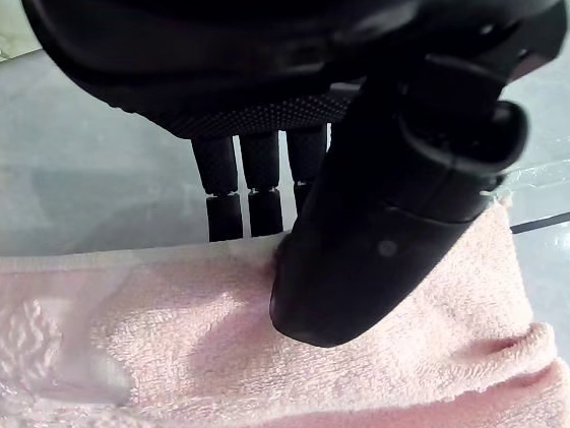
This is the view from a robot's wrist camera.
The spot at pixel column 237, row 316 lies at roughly eleven centimetres from the camera.
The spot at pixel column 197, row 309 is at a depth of eleven centimetres.
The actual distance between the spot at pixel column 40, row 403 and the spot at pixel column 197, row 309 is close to nine centimetres.
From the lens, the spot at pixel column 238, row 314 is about eleven centimetres away.
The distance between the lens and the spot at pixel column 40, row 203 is twenty-two centimetres.
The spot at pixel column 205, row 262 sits eleven centimetres from the camera.
